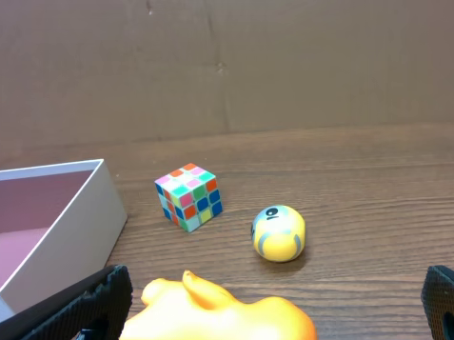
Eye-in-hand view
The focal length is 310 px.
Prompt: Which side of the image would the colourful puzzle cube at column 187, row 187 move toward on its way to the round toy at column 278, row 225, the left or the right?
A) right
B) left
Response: A

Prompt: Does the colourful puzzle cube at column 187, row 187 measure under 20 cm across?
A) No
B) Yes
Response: B

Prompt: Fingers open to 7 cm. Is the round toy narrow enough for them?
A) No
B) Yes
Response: B

